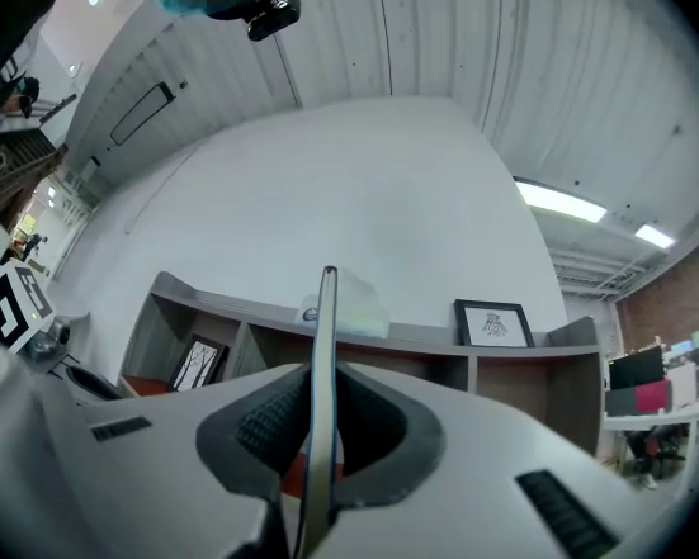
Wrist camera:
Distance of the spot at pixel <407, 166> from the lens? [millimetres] It's roughly 586 millimetres from the lens.
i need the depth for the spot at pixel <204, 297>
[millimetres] Close to 432 millimetres.
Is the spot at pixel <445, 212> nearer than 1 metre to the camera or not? yes
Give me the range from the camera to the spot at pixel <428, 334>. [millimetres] That's 347 millimetres.
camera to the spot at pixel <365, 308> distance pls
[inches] It's about 10.7 inches away.
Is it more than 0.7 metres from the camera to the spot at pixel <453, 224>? no
